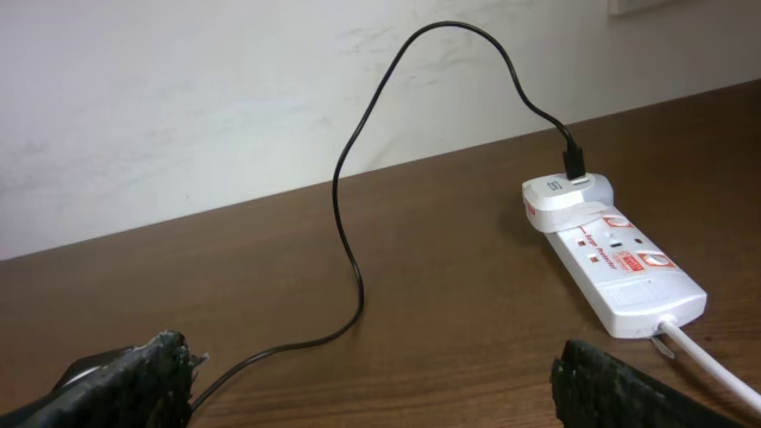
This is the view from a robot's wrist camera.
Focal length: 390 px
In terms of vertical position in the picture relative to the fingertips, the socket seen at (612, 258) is further up.
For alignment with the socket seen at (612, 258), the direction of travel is right.
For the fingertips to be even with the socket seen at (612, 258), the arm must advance 0.183 m.
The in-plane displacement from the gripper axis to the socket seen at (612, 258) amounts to 0.180 m right and 0.083 m down.
